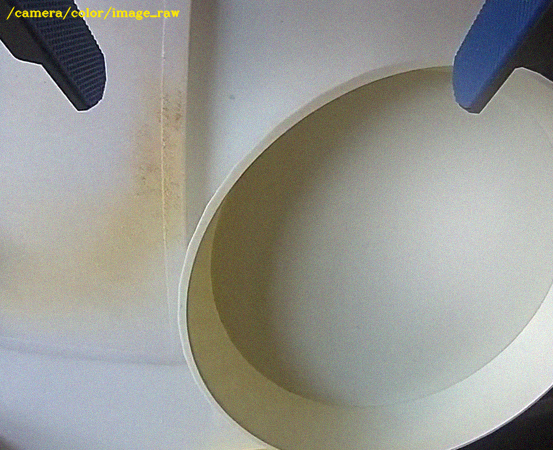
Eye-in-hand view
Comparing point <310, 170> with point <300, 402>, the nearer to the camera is point <310, 170>.
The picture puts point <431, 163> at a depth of twenty-five centimetres.
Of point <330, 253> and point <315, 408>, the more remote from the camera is point <315, 408>.
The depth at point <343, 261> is twenty-seven centimetres.
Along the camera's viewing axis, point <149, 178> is twenty-five centimetres out.
